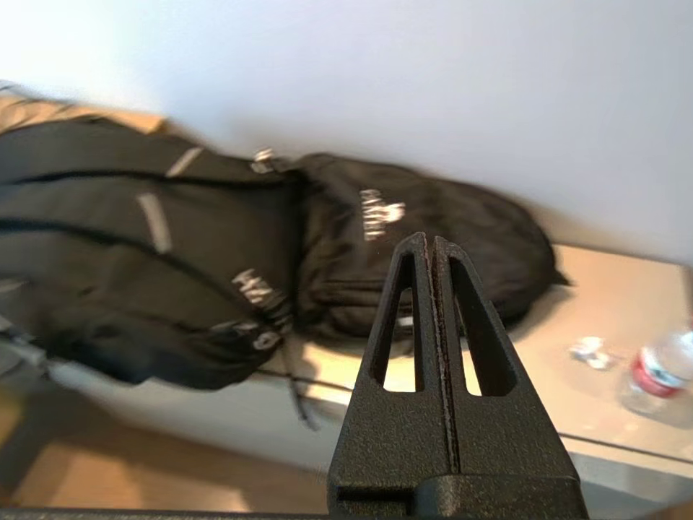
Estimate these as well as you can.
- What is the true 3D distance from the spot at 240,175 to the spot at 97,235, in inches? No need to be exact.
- 8 inches
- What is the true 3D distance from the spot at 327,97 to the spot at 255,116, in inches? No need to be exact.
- 5 inches
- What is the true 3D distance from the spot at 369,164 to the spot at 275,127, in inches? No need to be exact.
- 6 inches
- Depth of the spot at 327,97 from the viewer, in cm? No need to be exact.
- 69 centimeters
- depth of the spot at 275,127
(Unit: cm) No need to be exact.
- 77 centimeters
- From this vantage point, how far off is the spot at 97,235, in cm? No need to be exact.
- 54 centimeters
